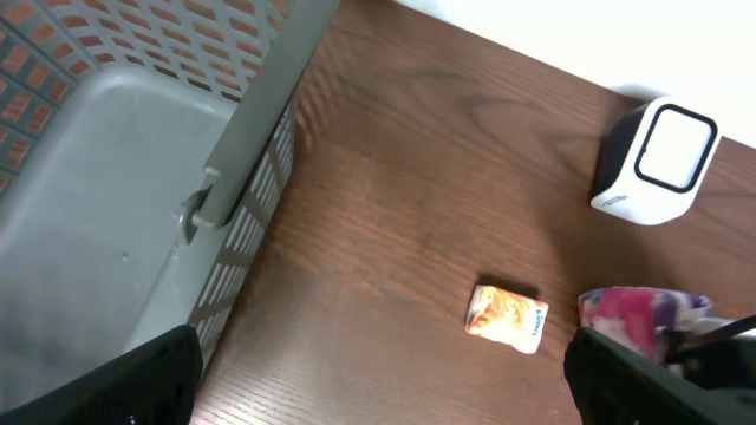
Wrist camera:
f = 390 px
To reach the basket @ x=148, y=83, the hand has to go left.
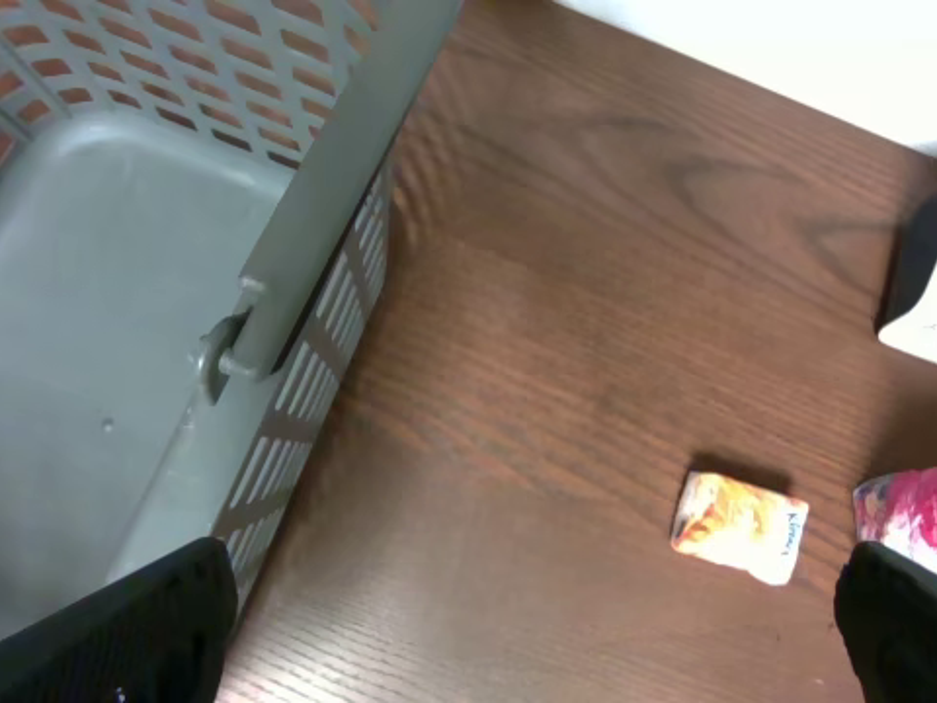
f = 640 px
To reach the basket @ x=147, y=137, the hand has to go left.
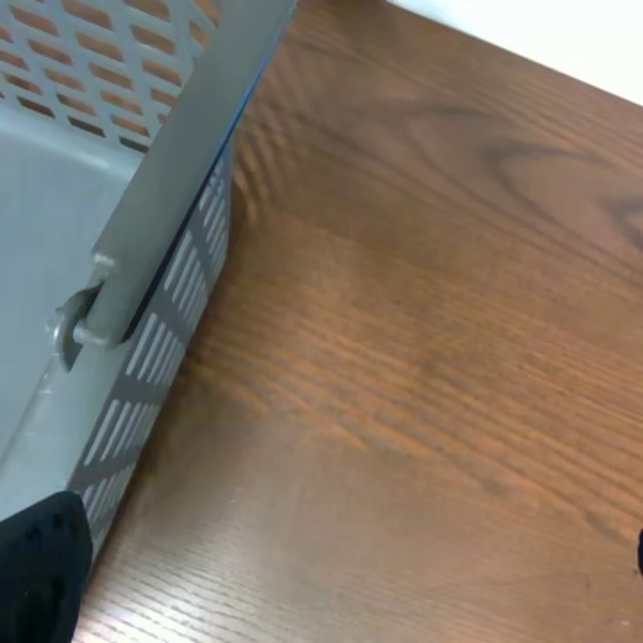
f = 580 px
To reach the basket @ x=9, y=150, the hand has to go left.
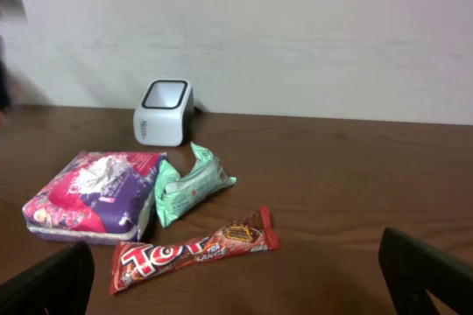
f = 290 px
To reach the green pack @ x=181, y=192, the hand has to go left.
